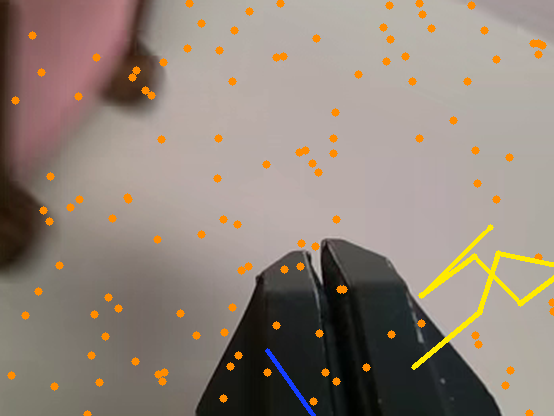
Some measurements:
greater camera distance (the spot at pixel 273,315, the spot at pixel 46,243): the spot at pixel 46,243
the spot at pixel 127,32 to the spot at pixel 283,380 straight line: 9.1 inches
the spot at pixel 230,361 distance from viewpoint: 2.7 inches
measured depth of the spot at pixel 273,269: 3.3 inches
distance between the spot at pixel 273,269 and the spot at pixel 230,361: 0.7 inches
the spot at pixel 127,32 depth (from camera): 10.5 inches
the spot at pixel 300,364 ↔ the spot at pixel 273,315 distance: 0.3 inches
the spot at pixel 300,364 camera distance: 2.6 inches
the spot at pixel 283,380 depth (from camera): 2.5 inches
